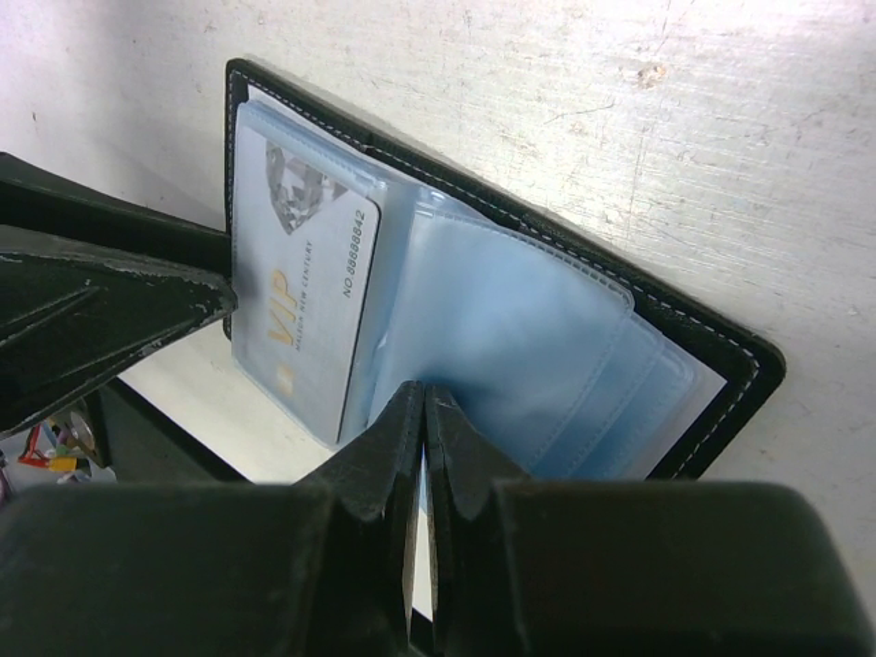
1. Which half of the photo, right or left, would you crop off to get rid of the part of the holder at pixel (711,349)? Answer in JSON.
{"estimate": "right"}
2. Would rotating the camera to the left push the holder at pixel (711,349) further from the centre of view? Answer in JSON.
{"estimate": "yes"}
